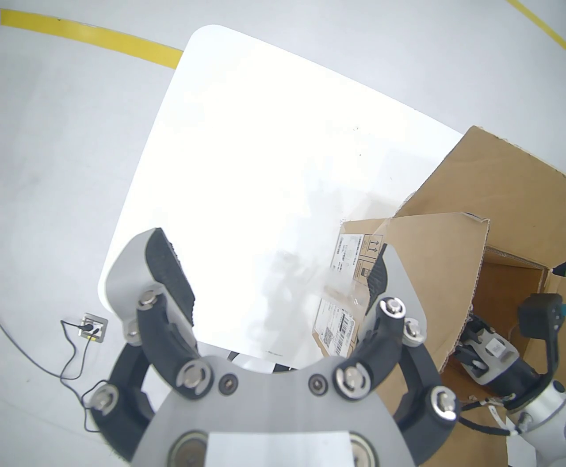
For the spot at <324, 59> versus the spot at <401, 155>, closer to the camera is the spot at <401, 155>.
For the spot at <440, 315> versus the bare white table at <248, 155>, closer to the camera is the spot at <440, 315>.
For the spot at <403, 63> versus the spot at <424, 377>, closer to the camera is the spot at <424, 377>.
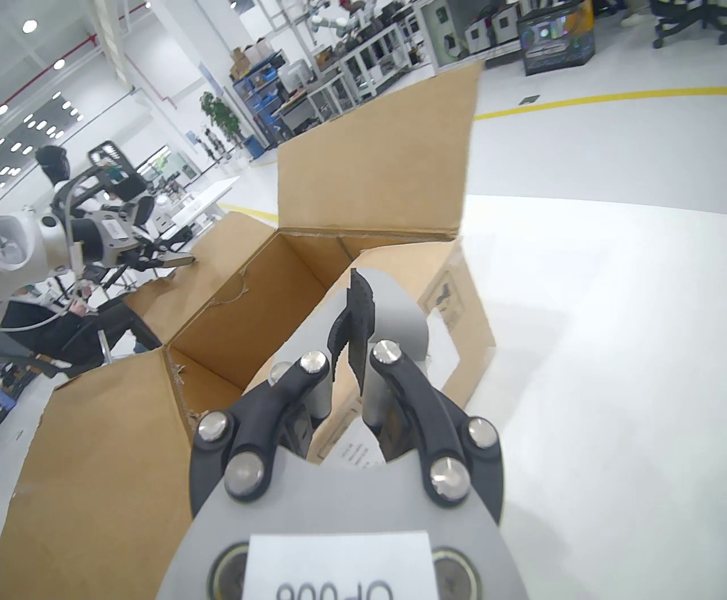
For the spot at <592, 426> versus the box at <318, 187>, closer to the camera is the spot at <592, 426>.
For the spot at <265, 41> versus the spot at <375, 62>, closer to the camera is the spot at <375, 62>.
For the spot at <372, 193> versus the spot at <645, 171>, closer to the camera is the spot at <372, 193>.
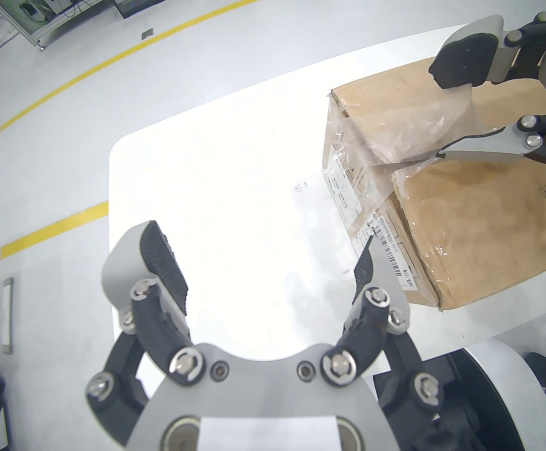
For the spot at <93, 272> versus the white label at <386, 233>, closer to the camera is the white label at <386, 233>.
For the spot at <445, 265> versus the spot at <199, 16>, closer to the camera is the spot at <445, 265>.
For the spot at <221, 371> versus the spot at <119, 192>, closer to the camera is the spot at <221, 371>.
